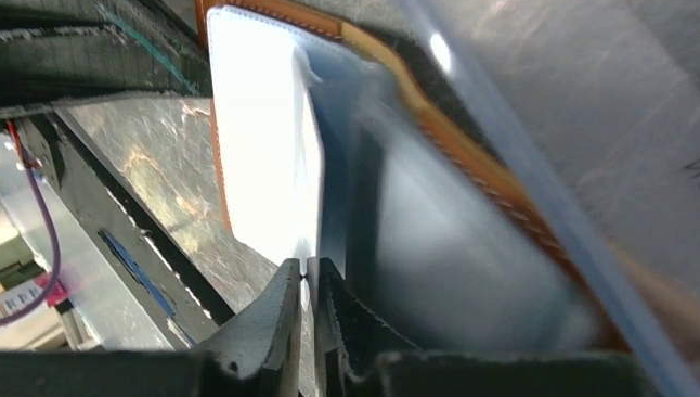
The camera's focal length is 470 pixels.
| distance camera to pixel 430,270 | 4.9 inches |
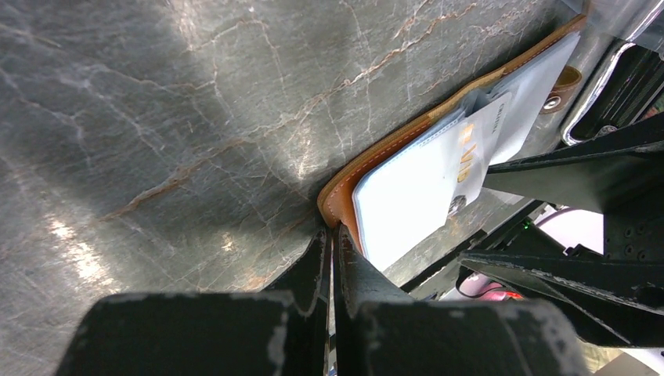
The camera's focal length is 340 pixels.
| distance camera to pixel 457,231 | 12.0 inches |
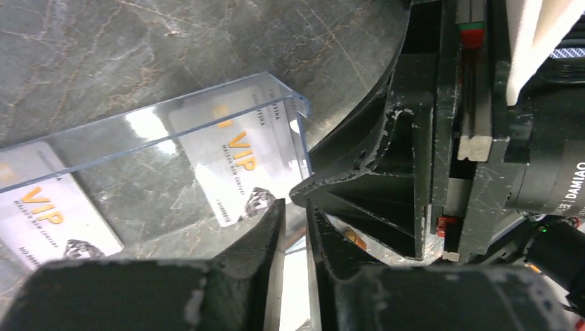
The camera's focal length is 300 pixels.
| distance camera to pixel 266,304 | 2.6 inches |
